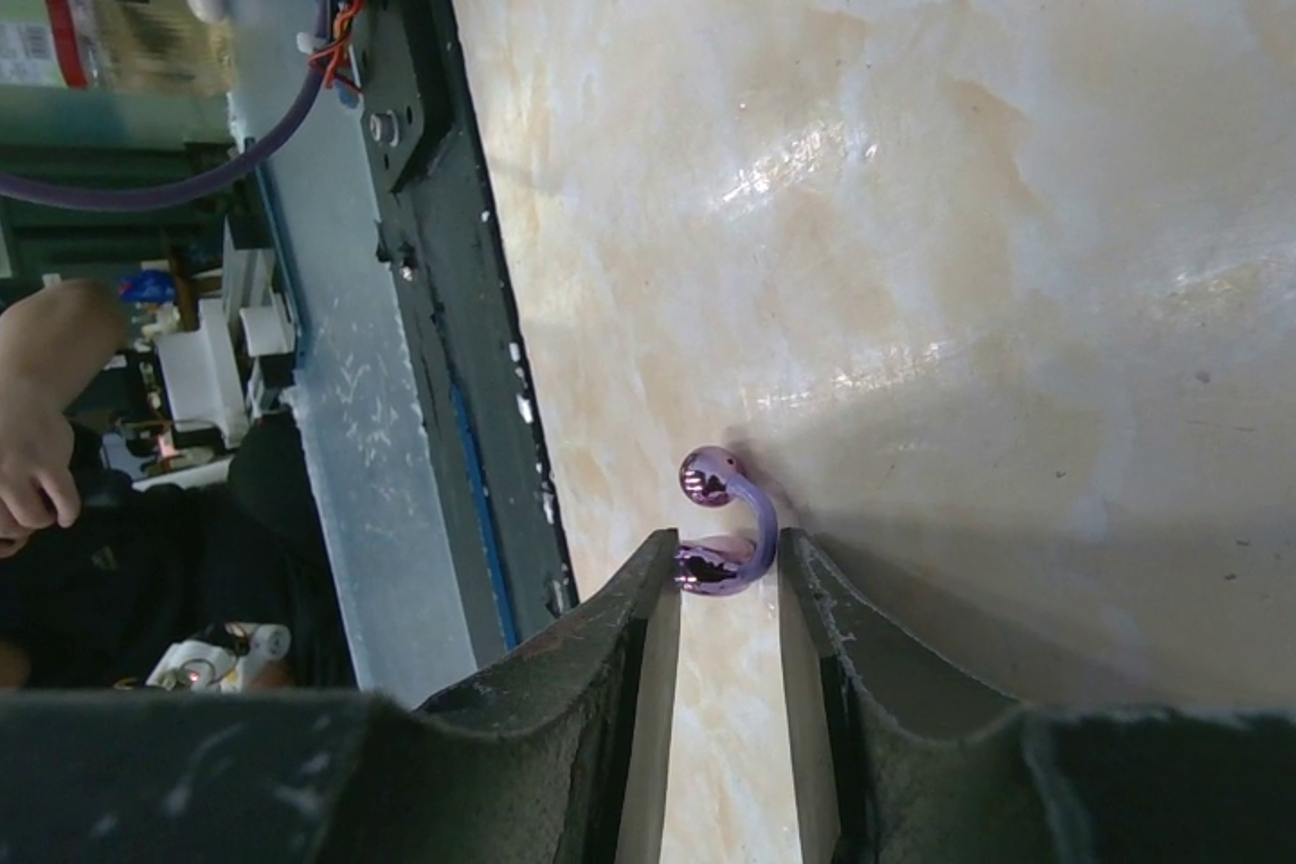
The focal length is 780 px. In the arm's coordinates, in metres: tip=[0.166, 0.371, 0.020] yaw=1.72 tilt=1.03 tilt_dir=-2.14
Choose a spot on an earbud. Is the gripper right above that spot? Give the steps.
Earbud: pixel (722, 562)
Going straight down, the gripper lands at: (751, 538)
Offset right in the image ≈ -0.004 m
Offset up in the image ≈ -0.004 m
Image right, in the arm's axes = (cos(yaw), sin(yaw)) = (cos(1.72), sin(1.72)) = (-0.149, 0.989)
Image up, in the arm's axes = (-sin(yaw), cos(yaw)) = (-0.989, -0.149)
Move = offset right × image right + offset up × image up = -0.004 × (-0.149, 0.989) + (-0.004) × (-0.989, -0.149) = (0.005, -0.003) m
Goal = tip + move = (0.166, 0.371) + (0.005, -0.003) = (0.171, 0.368) m
Length of the move = √(0.005² + (-0.003)²) = 0.006 m
Lined up (within 0.02 m)? 0.006 < 0.02, so yes
